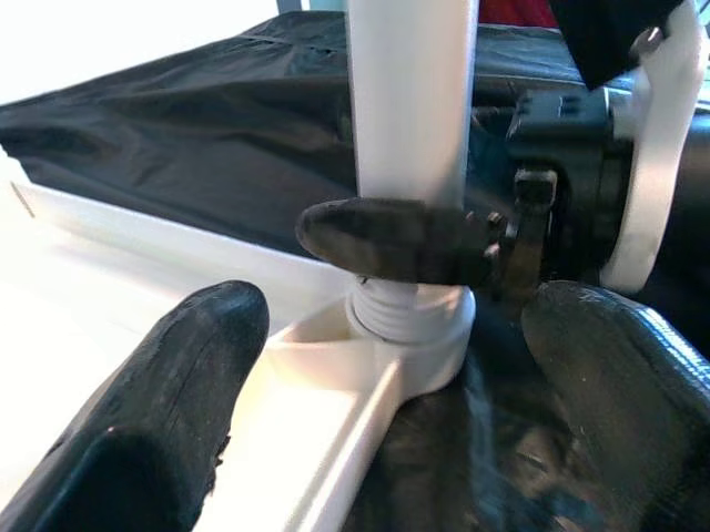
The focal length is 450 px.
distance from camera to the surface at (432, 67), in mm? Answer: 134
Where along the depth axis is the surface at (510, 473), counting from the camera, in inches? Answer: 6.7
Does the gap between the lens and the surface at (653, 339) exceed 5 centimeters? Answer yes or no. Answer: yes
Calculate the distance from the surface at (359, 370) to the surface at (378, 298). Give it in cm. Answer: 3.2
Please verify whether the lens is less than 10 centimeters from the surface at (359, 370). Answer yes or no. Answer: no
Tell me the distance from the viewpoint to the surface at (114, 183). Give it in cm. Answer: 36.8
